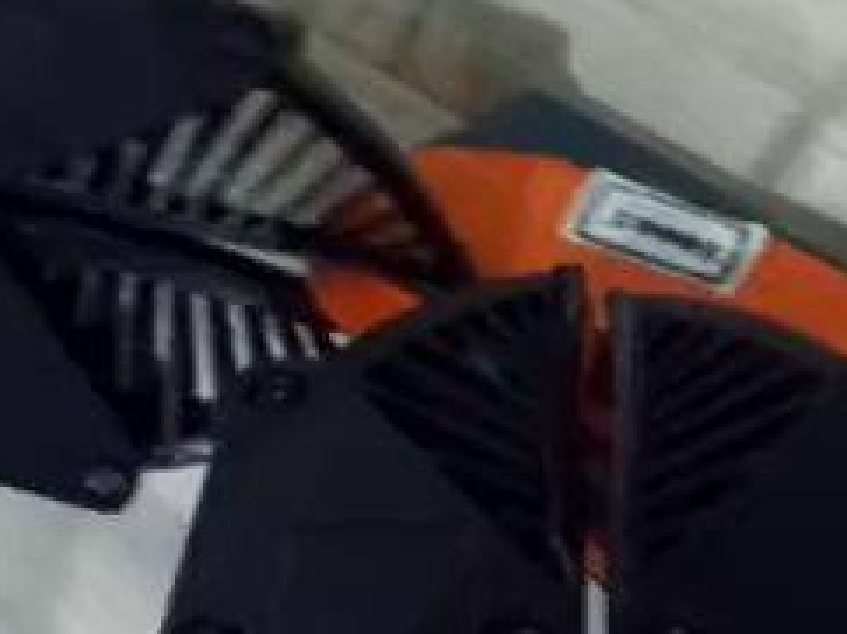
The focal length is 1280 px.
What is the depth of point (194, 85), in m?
0.202
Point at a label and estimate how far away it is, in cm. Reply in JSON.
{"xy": [666, 232], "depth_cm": 25.2}
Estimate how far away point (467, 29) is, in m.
0.320
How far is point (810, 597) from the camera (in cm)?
11.9
